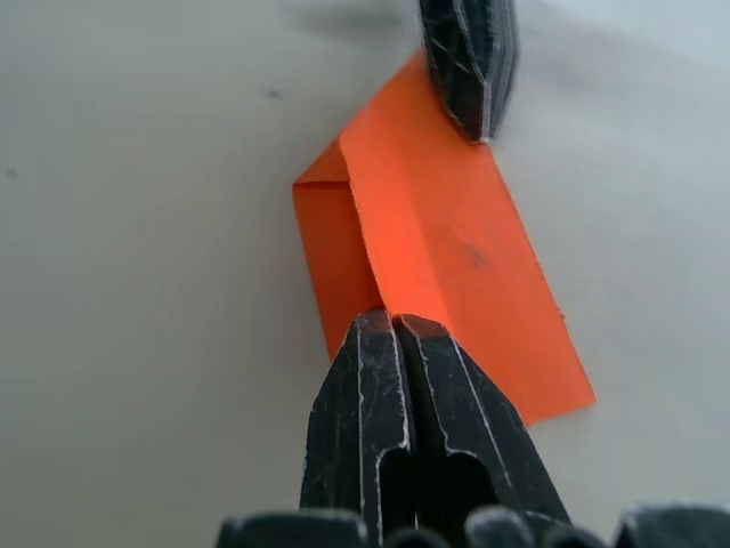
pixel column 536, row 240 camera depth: 5.7 in.
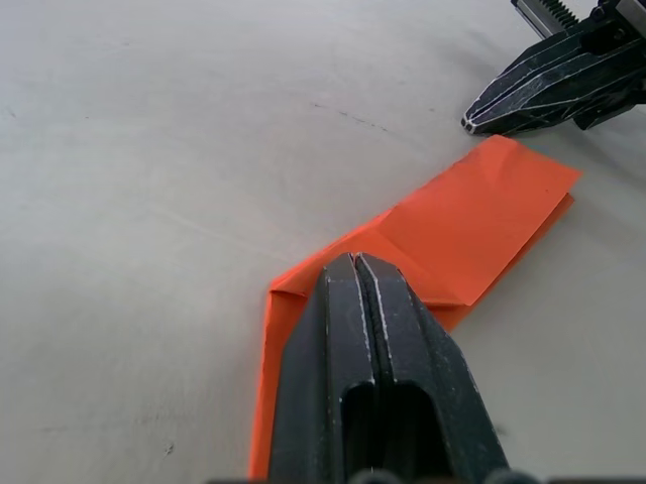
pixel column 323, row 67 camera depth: 6.6 in.
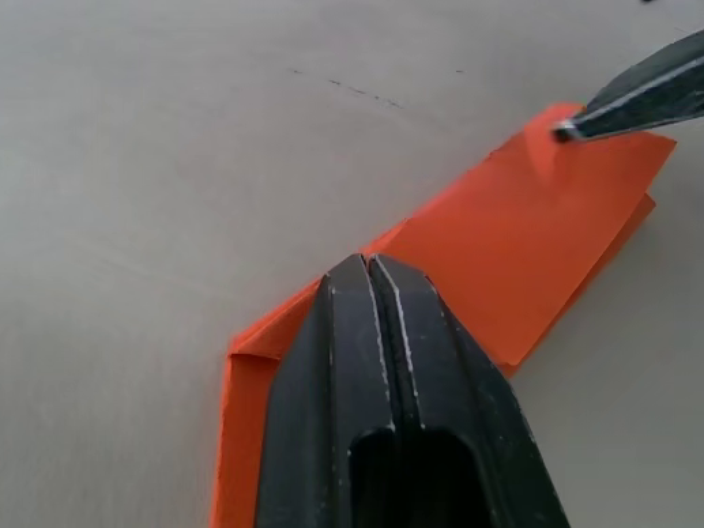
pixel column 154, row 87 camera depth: 5.5 in.
